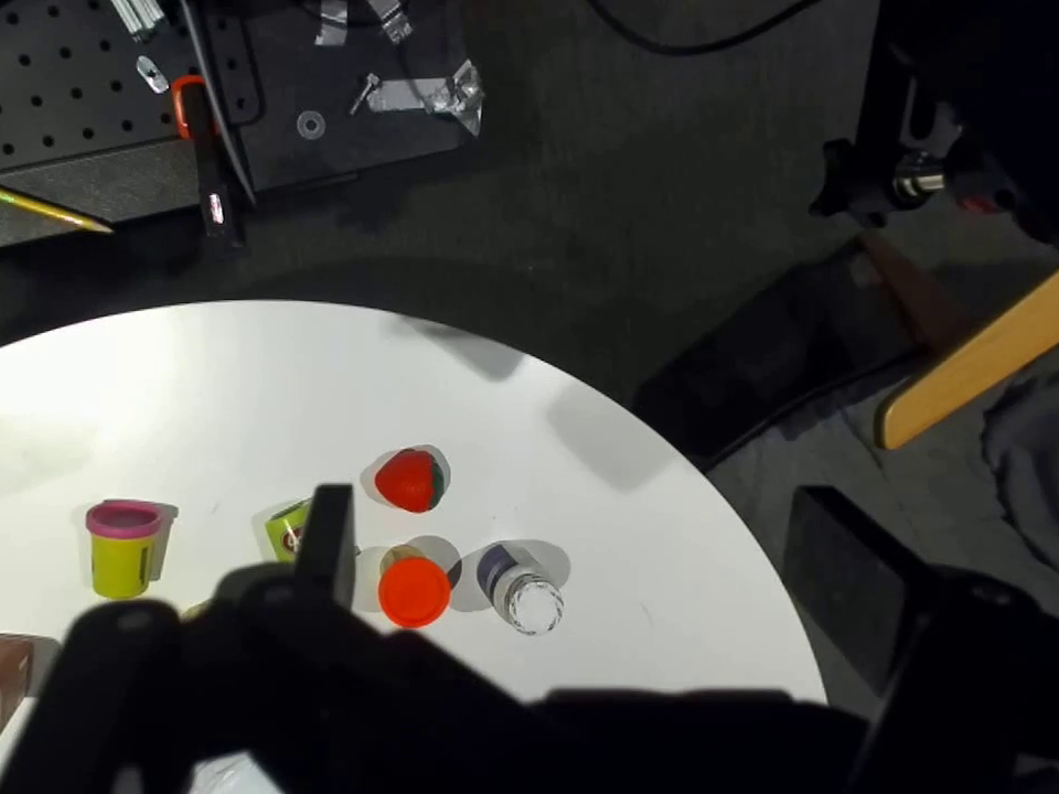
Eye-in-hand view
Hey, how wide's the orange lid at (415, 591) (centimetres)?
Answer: about 4.9 cm
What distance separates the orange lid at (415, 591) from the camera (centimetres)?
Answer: about 56.5 cm
